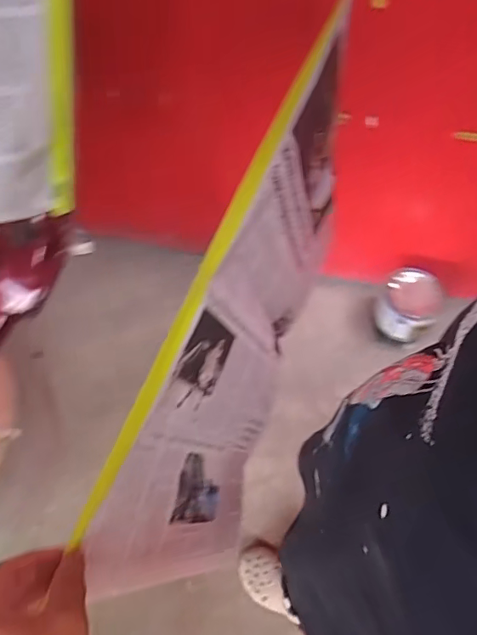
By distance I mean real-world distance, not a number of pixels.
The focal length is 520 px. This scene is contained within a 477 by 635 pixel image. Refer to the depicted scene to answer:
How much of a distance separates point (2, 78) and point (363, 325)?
1.260 metres

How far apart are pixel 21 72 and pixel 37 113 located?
0.035m

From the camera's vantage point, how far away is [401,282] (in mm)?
1384

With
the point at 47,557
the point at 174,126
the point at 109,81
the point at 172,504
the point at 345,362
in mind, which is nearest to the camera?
the point at 47,557

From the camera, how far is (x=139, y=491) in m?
0.421

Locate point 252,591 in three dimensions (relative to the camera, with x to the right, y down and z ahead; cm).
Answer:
(3.2, 63.1, 120.9)

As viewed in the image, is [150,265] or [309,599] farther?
[150,265]

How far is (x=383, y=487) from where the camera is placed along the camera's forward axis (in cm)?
29.4

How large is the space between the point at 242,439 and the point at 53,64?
425 mm

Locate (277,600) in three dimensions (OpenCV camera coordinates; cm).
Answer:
(9.0, 64.7, 120.0)

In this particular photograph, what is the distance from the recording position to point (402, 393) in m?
0.366

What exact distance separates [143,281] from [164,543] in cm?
127.0

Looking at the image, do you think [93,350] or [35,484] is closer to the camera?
[35,484]

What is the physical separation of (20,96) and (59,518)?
120.2 cm

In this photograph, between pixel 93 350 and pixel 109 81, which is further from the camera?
pixel 93 350

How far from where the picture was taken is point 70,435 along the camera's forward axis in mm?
1384

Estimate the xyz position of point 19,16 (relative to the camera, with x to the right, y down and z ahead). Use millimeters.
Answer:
(-184, -254, 433)

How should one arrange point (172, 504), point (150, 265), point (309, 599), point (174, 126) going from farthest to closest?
point (150, 265), point (174, 126), point (309, 599), point (172, 504)

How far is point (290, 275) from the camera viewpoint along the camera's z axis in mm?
597

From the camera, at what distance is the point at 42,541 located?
1387 mm

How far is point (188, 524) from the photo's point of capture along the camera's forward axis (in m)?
0.513

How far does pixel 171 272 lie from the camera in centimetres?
171.0

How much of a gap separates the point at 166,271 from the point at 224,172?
38.4cm
